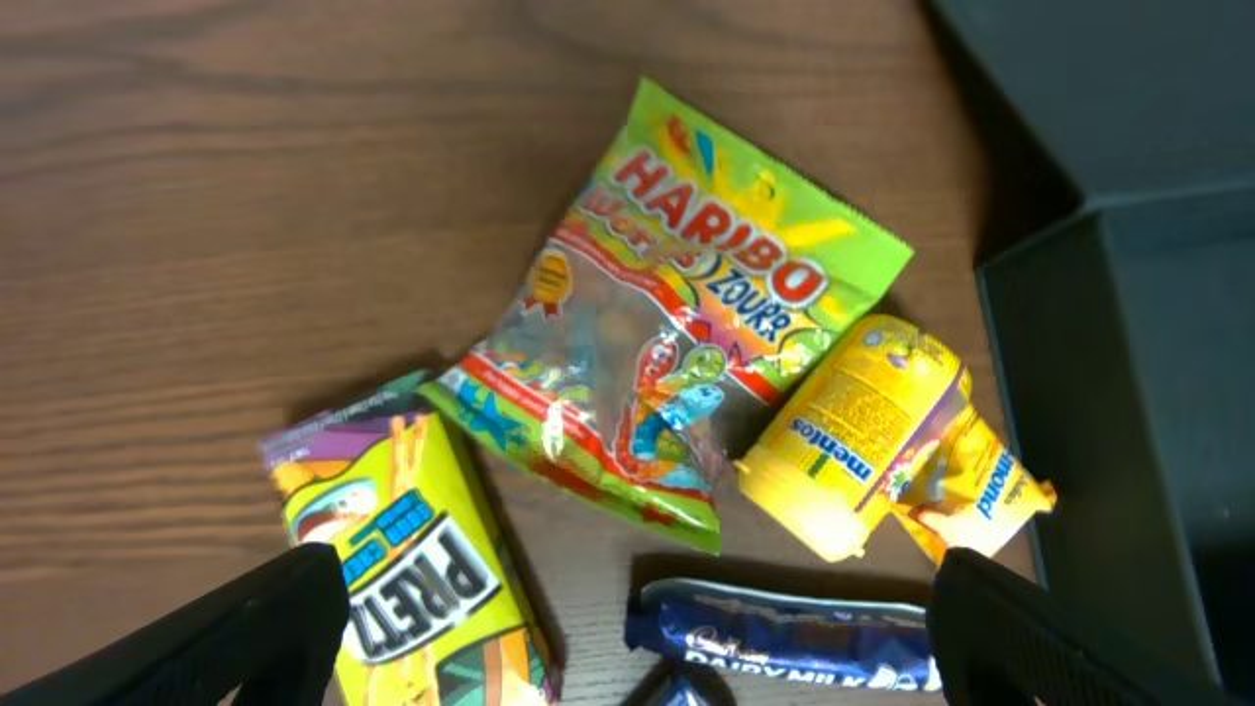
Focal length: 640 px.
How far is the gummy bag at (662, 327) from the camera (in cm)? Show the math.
Real span ≈ 16.7 cm
Opposite edges: (559, 486), (773, 159)
Span in the image = sqrt((773 - 559)^2 + (486 - 159)^2) = 391 px
Depth = focal length * real span / span in the image = 640 * 16.7 / 391 = 27.3 cm
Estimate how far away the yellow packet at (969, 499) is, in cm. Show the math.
Real span ≈ 5.3 cm
Opposite edges: (923, 548), (1013, 455)
Span in the image = sqrt((1013 - 923)^2 + (548 - 455)^2) = 129 px
Depth = focal length * real span / span in the image = 640 * 5.3 / 129 = 26.3 cm
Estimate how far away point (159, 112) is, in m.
0.320
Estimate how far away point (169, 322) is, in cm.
30.4
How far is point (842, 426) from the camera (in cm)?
23.9
